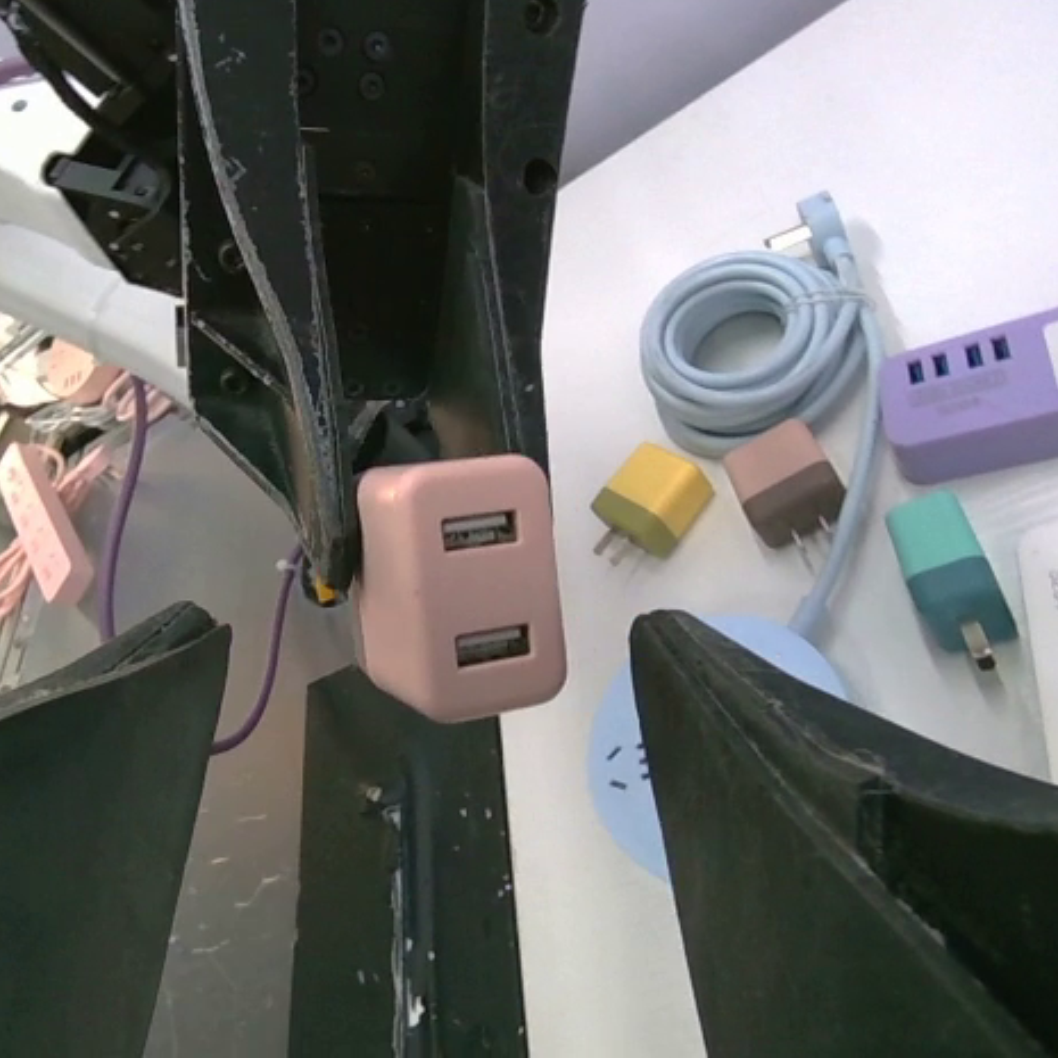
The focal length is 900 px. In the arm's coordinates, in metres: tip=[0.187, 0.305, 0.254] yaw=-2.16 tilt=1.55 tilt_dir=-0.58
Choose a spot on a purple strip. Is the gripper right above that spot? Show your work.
Purple strip: pixel (1040, 387)
Spot straight below the gripper: (427, 616)
Offset right in the image ≈ 0.120 m
Offset up in the image ≈ 0.164 m
Image right, in the arm's axes = (cos(yaw), sin(yaw)) = (cos(-2.16), sin(-2.16)) = (-0.556, -0.831)
Image up, in the arm's axes = (-sin(yaw), cos(yaw)) = (0.831, -0.556)
Move = offset right · image right + offset up · image up = 0.120 · (-0.556, -0.831) + 0.164 · (0.831, -0.556) = (0.070, -0.191) m
New position = tip + move = (0.187, 0.305) + (0.070, -0.191) = (0.257, 0.114) m
Length of the move = √(0.070² + (-0.191)²) = 0.203 m
Lined up (within 0.02 m)? 0.203 ≥ 0.02, so no
